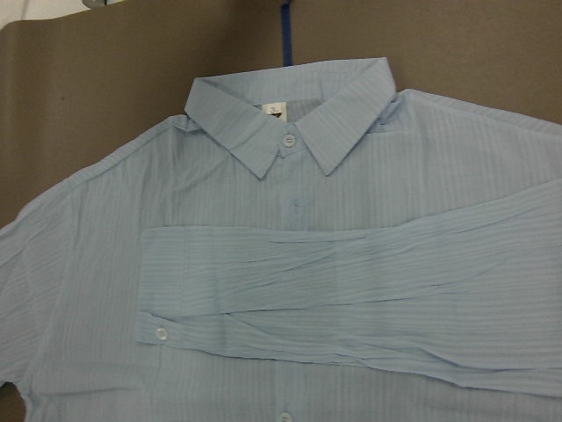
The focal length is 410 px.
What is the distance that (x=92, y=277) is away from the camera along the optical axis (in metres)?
0.43

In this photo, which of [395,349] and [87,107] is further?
[87,107]

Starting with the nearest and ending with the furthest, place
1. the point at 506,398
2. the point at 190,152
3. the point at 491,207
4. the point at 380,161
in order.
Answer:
the point at 506,398 < the point at 491,207 < the point at 380,161 < the point at 190,152

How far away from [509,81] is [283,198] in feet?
0.77

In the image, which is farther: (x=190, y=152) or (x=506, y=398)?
(x=190, y=152)

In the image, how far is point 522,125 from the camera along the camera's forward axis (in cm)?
35.9

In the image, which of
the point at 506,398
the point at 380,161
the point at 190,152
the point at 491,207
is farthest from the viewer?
the point at 190,152

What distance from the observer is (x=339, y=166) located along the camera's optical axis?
0.39 m

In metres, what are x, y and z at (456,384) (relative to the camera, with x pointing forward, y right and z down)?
(0.326, 0.140, 0.141)

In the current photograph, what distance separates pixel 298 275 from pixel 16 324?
31.4 centimetres

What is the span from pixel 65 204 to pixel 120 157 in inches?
3.21

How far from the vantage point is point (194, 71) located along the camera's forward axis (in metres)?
0.45

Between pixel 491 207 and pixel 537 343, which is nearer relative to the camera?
pixel 537 343

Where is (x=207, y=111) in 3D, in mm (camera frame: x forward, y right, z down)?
(427, -78, -104)

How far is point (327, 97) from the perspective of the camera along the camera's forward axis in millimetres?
405

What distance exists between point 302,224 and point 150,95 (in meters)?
0.23

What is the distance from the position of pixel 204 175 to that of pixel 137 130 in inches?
3.95

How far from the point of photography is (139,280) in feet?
1.36

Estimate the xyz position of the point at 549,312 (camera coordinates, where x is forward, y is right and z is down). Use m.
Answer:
(0.323, 0.213, 0.082)

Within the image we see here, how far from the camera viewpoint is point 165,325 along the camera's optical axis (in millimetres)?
396

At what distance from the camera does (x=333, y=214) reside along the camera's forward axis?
0.38 m

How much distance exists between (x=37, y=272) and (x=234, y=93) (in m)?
0.29

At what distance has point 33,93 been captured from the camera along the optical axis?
496 mm
